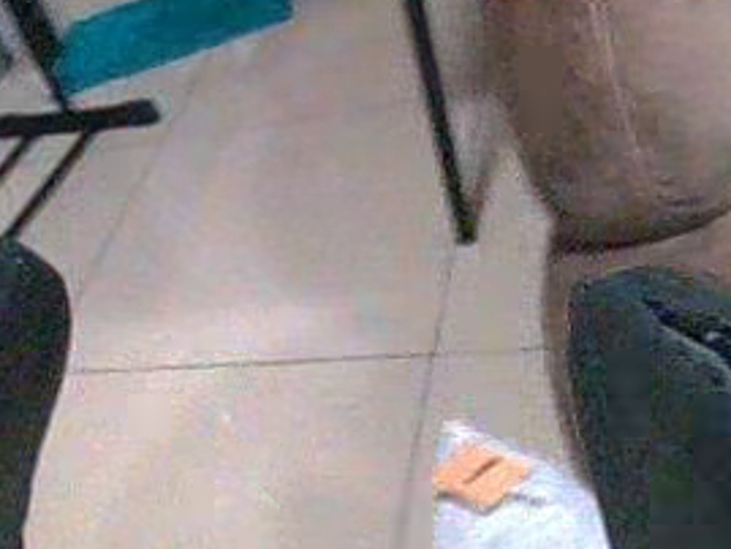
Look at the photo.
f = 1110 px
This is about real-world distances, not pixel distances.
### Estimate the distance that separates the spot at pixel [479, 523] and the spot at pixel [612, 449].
59.1 centimetres

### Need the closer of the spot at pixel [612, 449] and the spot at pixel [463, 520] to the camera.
The spot at pixel [612, 449]

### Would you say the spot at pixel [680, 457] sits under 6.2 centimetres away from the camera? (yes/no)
No

